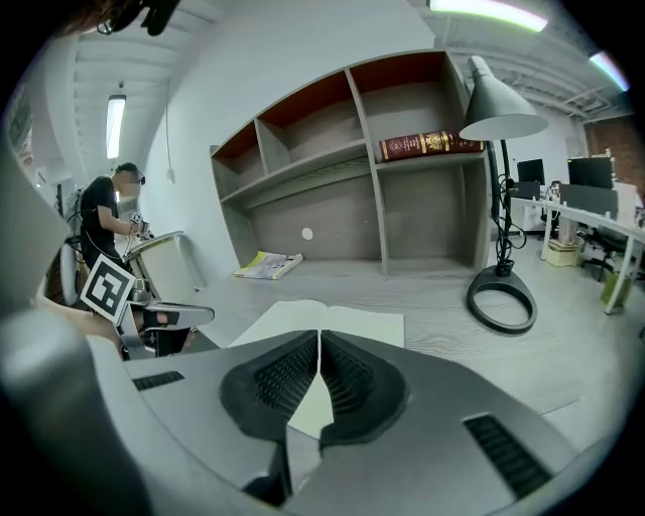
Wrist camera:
Q1. does the camera sit more than 200 centimeters from the point at (x=196, y=153)
(Y/N)
A1. N.

Q2. What's farther from the viewpoint: the point at (x=445, y=257) or the dark red book at (x=427, y=145)?
A2. The point at (x=445, y=257).

Q3. how far away is the point at (x=270, y=308) from the dark red book at (x=427, y=145)
I need it in cm. Round it.
A3. 50 centimeters.

Q4. which of the point at (x=222, y=148) and the point at (x=205, y=227) does the camera see from farther away
A4. The point at (x=205, y=227).

